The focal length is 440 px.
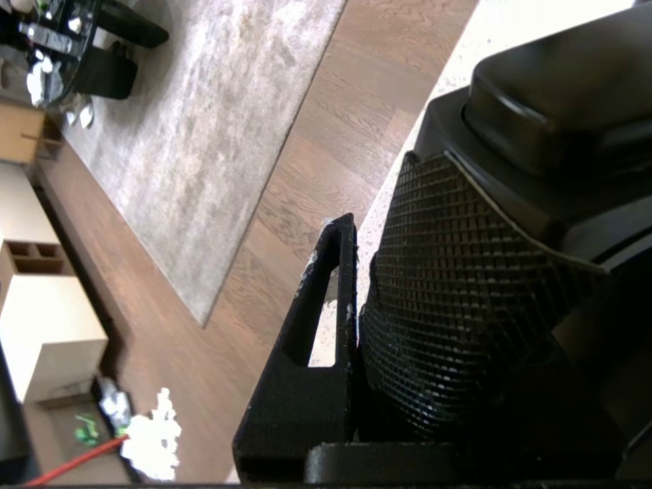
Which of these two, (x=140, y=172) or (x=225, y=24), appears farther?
(x=140, y=172)

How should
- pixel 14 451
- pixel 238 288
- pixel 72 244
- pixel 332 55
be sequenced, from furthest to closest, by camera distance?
pixel 72 244 → pixel 14 451 → pixel 238 288 → pixel 332 55

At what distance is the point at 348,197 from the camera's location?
1.562 m

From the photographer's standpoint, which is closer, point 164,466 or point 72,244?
point 164,466

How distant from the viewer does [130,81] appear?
2.730 metres

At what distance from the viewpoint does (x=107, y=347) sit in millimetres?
2762

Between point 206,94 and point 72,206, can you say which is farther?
point 72,206

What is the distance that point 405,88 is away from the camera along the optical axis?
1429mm

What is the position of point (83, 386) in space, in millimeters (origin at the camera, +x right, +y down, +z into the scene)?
(-1369, 807, 2580)

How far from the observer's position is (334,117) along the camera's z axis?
1.638m

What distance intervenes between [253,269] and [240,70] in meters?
0.933

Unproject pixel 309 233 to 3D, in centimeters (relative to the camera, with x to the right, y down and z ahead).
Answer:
(-5.9, -3.9, 166.0)

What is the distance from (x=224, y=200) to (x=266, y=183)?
0.292m

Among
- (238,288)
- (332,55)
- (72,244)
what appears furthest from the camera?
(72,244)

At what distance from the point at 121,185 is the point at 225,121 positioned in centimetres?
105.1

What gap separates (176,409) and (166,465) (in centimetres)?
27.8

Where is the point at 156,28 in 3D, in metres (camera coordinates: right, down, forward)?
(-0.936, -1.202, 2.521)

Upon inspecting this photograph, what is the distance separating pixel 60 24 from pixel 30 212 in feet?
5.048

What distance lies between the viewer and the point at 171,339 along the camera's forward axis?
89.53 inches

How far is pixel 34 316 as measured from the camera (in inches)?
94.69

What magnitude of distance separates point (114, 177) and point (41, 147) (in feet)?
2.960

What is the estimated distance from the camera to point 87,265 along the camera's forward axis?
3046 millimetres

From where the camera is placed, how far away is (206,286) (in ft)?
6.916
